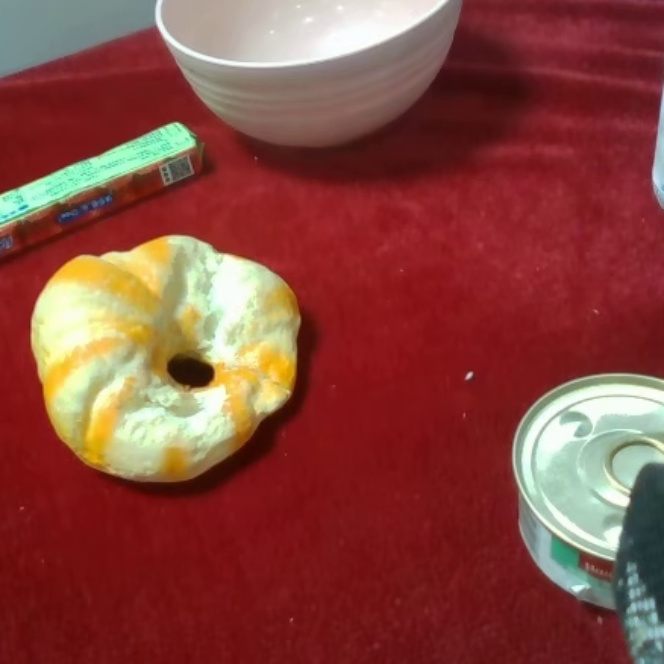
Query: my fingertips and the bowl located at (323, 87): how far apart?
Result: around 12.0 in
